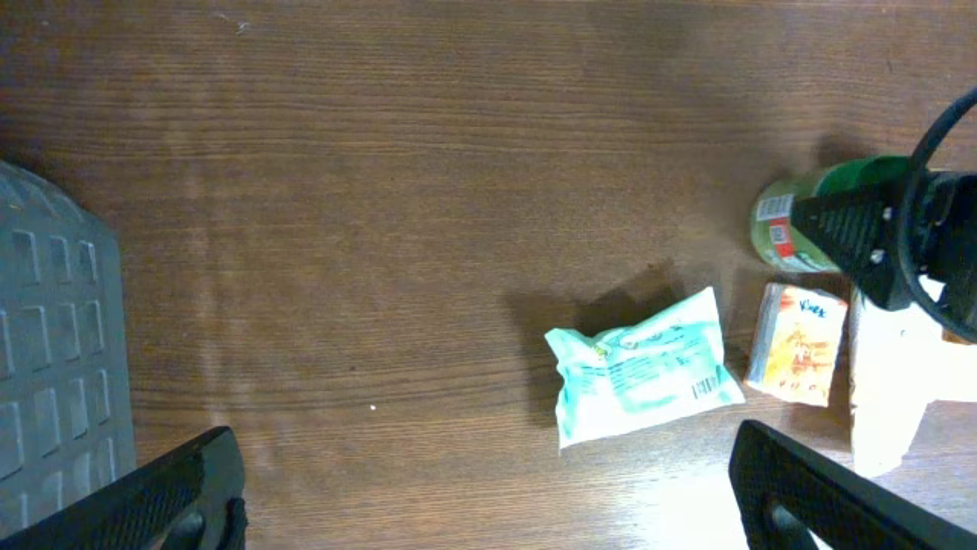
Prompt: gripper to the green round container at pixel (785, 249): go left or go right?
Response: right

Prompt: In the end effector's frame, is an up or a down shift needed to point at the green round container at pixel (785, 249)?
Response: down

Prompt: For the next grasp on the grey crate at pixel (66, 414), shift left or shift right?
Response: left

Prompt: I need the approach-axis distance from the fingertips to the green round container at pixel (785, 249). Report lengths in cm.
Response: roughly 23.0 centimeters

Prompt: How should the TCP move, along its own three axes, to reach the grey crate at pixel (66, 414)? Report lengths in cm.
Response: left 19.9 centimeters, down 8.8 centimeters and forward 10.7 centimeters

